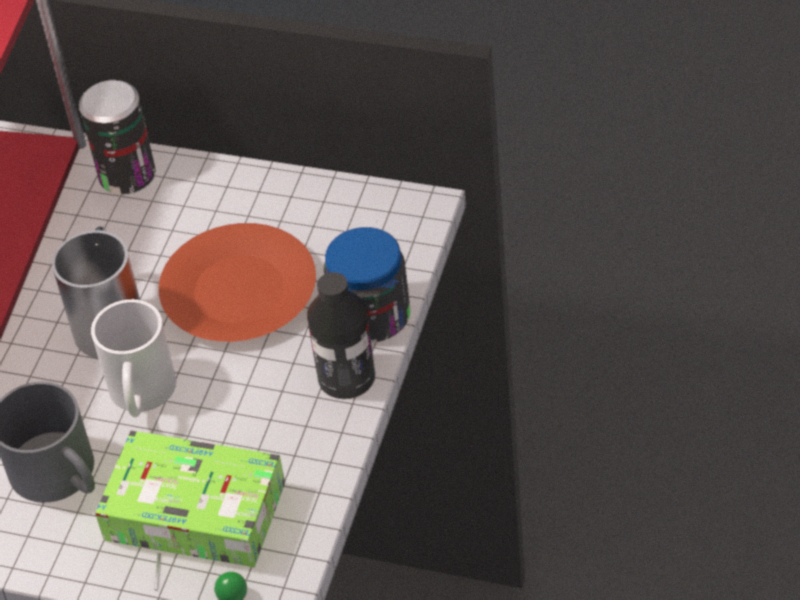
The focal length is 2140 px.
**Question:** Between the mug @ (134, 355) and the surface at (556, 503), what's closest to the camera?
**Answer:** The mug @ (134, 355)

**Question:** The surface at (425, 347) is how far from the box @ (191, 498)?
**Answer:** About 0.74 m

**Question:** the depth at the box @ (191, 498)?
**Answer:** About 2.08 m

